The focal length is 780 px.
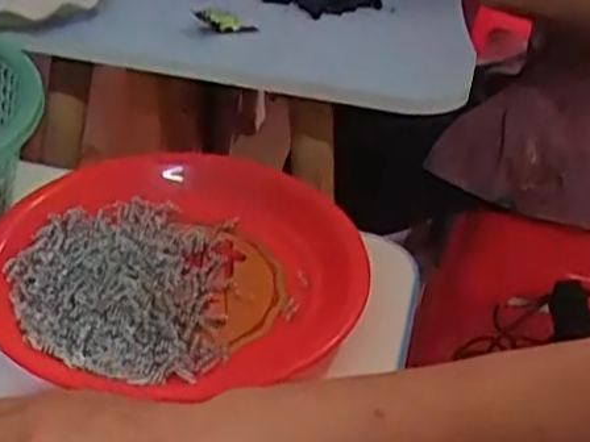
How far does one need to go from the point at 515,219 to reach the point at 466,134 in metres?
0.196

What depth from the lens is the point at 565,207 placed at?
2.953 ft

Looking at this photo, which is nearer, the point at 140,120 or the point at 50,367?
the point at 50,367

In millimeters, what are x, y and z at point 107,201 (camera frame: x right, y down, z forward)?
(-133, -14, 547)

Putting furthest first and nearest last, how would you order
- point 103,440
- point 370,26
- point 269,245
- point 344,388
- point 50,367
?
point 370,26 → point 269,245 → point 50,367 → point 344,388 → point 103,440

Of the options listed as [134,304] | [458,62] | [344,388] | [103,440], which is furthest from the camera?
[458,62]

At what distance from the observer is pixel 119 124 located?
1550 millimetres

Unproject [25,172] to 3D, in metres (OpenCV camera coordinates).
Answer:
(-0.197, -0.035, 0.563)

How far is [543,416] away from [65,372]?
8.94 inches

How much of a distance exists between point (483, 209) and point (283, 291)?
1.793 ft

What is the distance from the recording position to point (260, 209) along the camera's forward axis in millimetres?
538

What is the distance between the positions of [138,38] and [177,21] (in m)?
0.037

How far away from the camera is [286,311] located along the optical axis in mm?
470

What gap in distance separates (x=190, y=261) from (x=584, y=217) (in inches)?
22.78

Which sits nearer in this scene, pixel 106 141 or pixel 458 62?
pixel 458 62

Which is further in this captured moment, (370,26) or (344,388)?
(370,26)

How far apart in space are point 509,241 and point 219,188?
567mm

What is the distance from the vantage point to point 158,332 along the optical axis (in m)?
0.437

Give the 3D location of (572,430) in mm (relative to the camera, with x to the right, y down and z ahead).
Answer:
(118, 89, 336)

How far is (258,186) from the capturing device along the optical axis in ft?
1.782

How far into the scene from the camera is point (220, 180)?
55.5 centimetres

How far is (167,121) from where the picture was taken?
1578 millimetres

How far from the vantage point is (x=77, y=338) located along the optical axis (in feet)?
1.369
